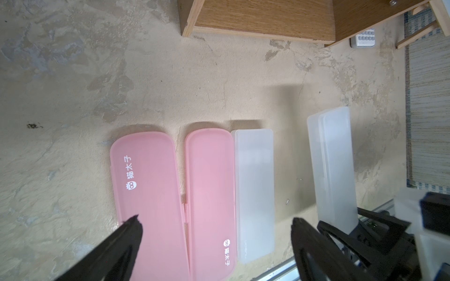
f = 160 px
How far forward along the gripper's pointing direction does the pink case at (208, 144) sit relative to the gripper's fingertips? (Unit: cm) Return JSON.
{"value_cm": 13.5}
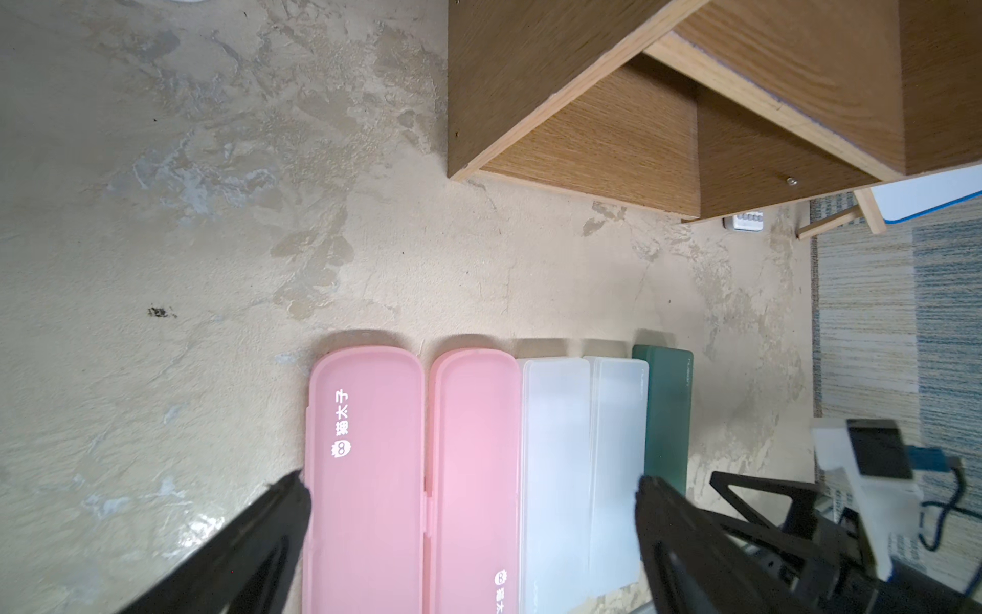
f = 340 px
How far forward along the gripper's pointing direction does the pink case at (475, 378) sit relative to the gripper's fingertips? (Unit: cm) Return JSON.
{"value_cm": 14.7}
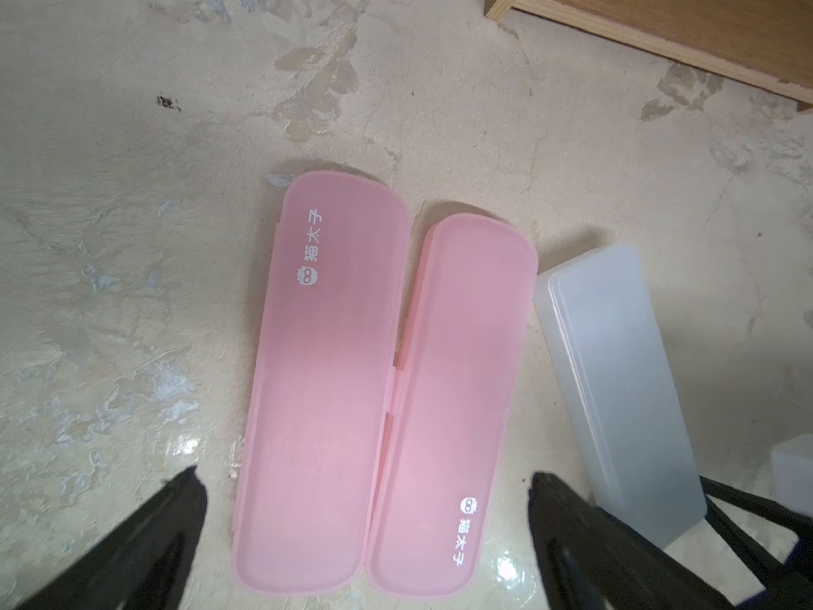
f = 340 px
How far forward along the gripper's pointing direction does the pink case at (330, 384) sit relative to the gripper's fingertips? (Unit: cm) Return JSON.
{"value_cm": 8.4}
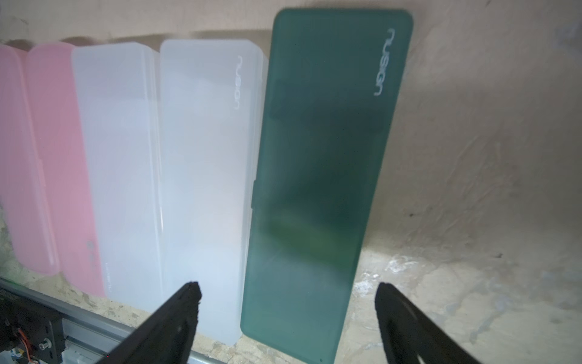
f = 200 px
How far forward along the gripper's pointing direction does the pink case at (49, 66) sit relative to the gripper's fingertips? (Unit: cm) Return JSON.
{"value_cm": 14.3}
